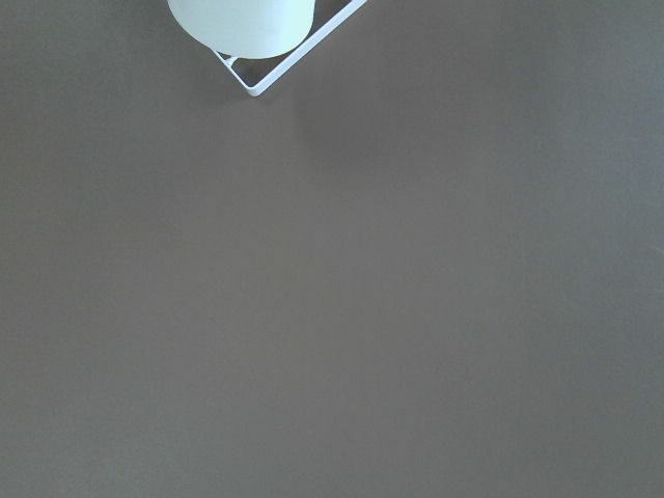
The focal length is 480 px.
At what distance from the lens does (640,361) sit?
1.047 ft

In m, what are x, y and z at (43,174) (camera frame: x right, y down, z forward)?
(-0.195, -0.052, 0.325)

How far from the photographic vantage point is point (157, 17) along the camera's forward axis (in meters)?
0.32

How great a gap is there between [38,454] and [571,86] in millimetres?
436

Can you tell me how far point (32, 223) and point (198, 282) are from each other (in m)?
0.12

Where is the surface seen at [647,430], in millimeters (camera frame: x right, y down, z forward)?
(210, 119, 319)

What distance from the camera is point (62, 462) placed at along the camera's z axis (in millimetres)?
326

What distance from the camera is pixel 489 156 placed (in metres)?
0.32

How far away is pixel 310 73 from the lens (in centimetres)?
32.0

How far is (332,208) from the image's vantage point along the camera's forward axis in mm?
321

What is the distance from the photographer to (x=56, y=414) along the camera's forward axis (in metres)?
0.33

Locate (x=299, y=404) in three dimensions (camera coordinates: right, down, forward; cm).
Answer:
(-2.2, 10.2, 32.3)

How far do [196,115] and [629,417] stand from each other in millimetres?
351

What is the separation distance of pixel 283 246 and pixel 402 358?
0.11 metres

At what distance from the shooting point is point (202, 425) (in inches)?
12.76

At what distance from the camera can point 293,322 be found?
1.058 feet

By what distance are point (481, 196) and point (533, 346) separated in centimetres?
10.5

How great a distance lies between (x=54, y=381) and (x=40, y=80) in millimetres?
204
